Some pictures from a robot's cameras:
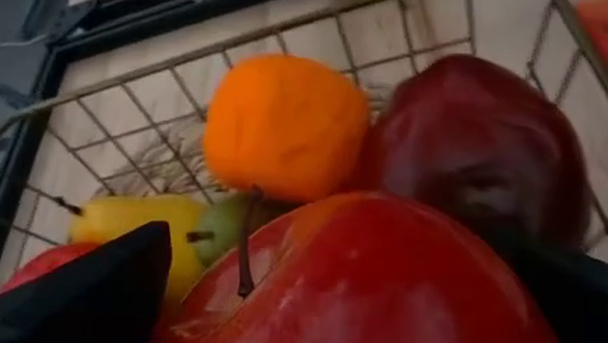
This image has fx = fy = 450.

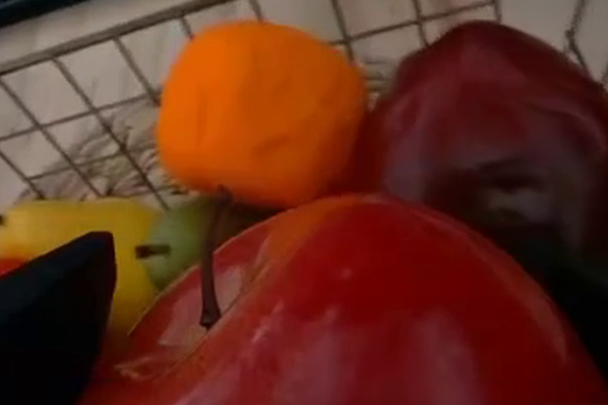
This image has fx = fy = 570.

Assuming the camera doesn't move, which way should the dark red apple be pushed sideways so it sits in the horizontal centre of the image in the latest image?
left
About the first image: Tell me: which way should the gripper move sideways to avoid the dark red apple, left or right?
left
